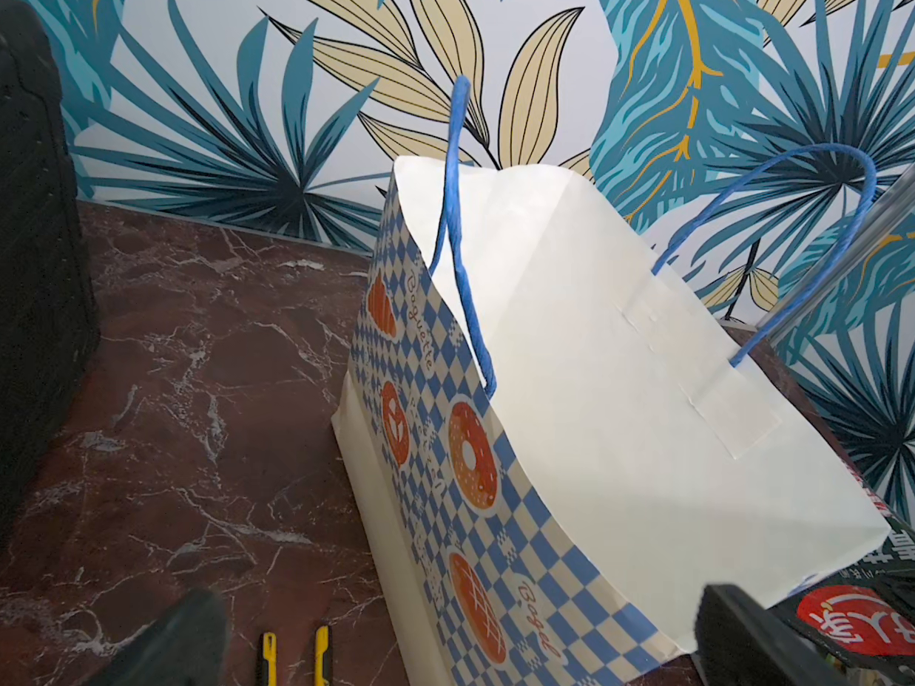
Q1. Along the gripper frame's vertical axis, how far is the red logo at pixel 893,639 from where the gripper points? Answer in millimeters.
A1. down 252 mm

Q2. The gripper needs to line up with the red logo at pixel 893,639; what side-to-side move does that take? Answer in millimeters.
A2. right 303 mm

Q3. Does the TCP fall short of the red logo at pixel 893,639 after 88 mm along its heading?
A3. yep

